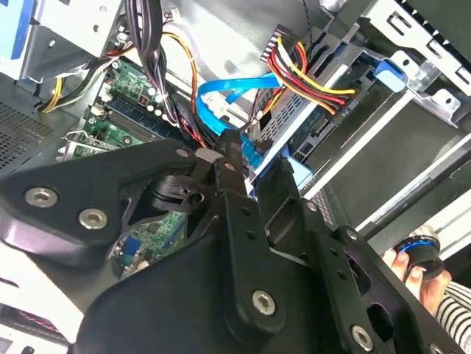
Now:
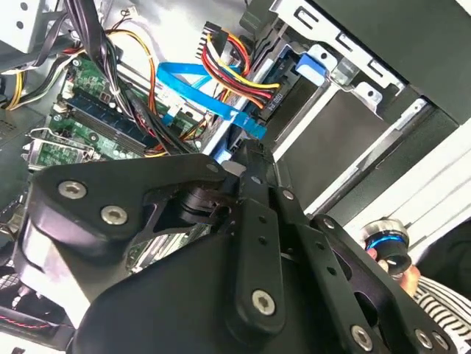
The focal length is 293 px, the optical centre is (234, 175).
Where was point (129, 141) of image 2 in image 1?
hidden
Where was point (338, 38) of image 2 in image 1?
[428, 45]
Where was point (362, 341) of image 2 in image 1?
on the gripper
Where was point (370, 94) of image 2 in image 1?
[448, 101]
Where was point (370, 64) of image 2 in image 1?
[458, 71]
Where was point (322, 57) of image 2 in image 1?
[404, 63]
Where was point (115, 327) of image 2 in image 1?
on the gripper
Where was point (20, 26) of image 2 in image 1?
[96, 30]
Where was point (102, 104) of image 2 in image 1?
[140, 107]
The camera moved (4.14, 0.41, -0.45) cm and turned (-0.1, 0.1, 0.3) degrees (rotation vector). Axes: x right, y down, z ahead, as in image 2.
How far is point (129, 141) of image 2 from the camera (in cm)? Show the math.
Same point in image 1: hidden, so can't triangulate
Depth ≈ 34.1 cm
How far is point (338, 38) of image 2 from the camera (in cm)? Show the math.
Same point in image 1: (428, 45)
Lens distortion: small
Without the rotation = (428, 45) rotated by (0.1, -0.1, -0.3) degrees = (427, 44)
Shift in x = 427 - 338 = 89 px
Pixels from centre = 427 - 234 = 193 px
Depth = (focal length · move right - pixels from centre · move ahead) / shift = (293 · 4.14 - 193 · (-0.45)) / 89 = (1213.02 - (-86.85)) / 89 = 1299.87 / 89 = 14.6 cm
